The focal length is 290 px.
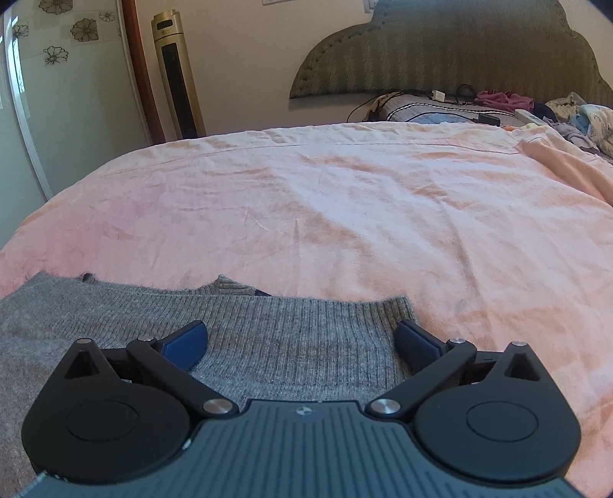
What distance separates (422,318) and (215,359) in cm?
10.9

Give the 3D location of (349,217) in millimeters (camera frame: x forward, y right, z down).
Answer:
(240, 40, -34)

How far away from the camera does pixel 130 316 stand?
0.481 feet

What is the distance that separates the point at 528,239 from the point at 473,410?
0.197 m

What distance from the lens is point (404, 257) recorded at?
0.618 ft

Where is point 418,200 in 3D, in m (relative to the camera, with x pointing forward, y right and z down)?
(0.245, 0.108, -0.052)

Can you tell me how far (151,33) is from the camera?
3.124ft

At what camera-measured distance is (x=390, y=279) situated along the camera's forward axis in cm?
17.4

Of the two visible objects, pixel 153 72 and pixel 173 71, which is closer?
pixel 173 71

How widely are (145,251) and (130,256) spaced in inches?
0.70

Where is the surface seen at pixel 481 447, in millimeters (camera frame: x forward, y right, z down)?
(39, 36, 38)

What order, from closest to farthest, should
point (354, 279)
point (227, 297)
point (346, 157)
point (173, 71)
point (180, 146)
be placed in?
1. point (227, 297)
2. point (354, 279)
3. point (346, 157)
4. point (180, 146)
5. point (173, 71)

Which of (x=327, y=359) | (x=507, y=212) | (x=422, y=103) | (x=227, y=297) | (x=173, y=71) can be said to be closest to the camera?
(x=327, y=359)

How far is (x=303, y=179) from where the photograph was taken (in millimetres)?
313

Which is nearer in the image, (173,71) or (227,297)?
(227,297)

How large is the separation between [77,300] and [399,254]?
0.250 meters

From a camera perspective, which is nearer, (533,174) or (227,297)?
(227,297)

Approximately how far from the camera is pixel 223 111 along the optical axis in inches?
47.39

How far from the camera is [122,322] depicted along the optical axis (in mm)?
143

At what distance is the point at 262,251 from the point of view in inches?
8.72

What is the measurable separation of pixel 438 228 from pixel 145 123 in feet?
5.091

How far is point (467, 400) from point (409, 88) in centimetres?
130.9

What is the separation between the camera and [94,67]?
789mm
